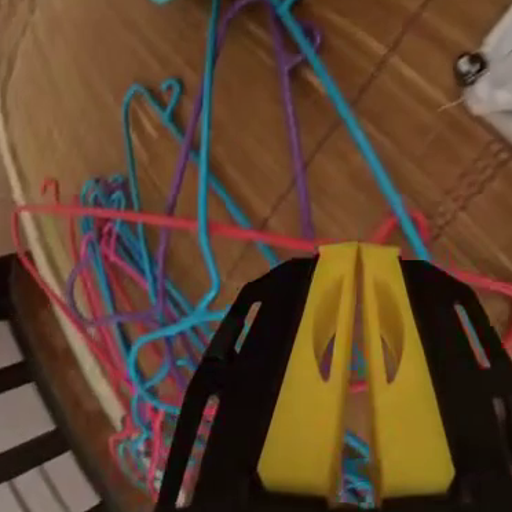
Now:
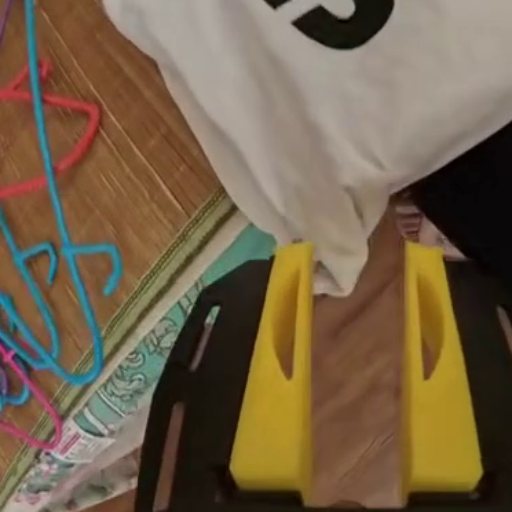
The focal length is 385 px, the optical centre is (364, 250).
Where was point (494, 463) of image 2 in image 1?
on the gripper
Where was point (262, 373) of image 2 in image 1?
moved
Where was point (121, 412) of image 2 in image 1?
out of view
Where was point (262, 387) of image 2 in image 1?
moved
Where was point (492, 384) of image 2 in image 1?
on the gripper
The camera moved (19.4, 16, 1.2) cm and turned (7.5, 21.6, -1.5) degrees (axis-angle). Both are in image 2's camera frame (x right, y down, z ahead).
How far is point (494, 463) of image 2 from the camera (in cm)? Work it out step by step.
Same point in image 1: it moves with the camera, so can't triangulate
Depth by eye ~ 6.3 cm
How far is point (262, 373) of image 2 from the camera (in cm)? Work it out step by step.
Same point in image 1: it moved, so can't triangulate
Depth by eye ~ 7.9 cm
